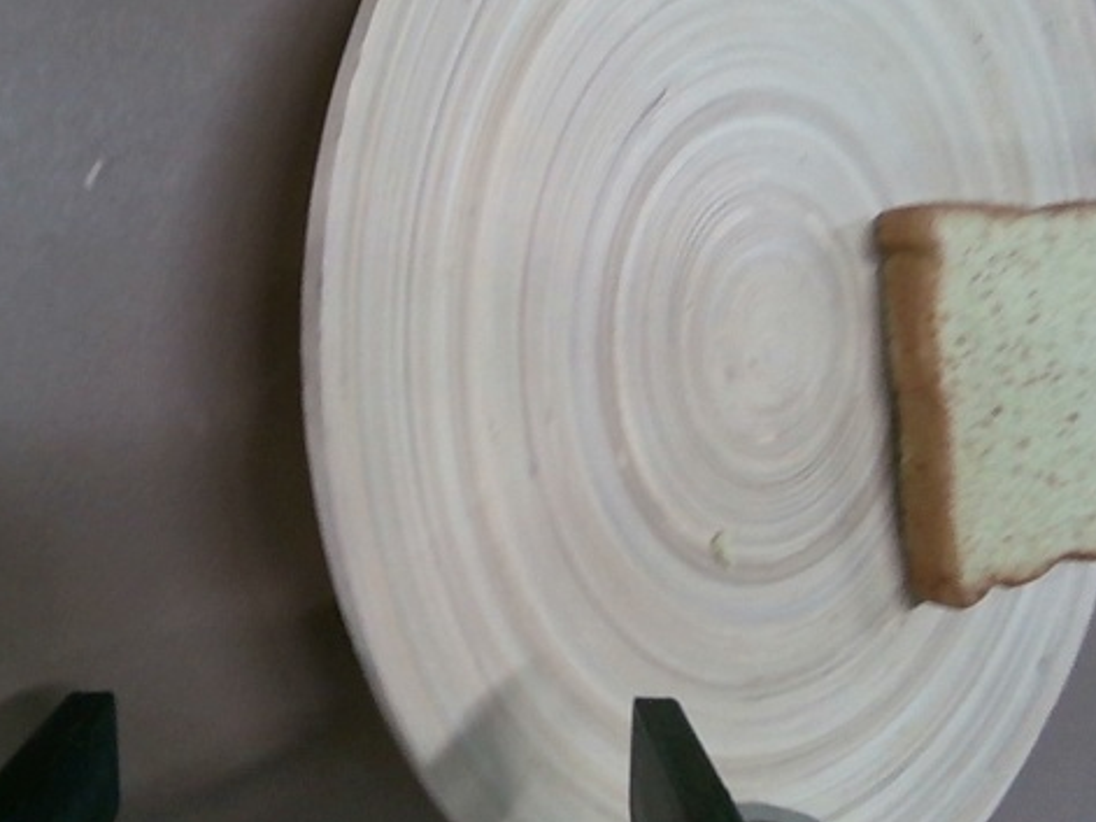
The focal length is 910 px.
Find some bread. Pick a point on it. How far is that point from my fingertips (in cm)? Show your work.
Where the fingertips would meet: pixel (376, 718), depth ≈ 16.4 cm
Bread: pixel (1027, 320), depth ≈ 26.1 cm
Ahead = object depth - fingertip depth = 26.1 - 16.4 = 9.7 cm
Right of the fingertips ≈ 18.4 cm
Down from the fingertips ≈ -7.9 cm
Straight-line distance = √(ahead² + right² + down²) = √(9.7² + 18.4² + (-7.9)²) = 22.2 cm
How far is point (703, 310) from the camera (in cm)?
23.1
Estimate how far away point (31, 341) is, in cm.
15.5
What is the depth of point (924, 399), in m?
0.259
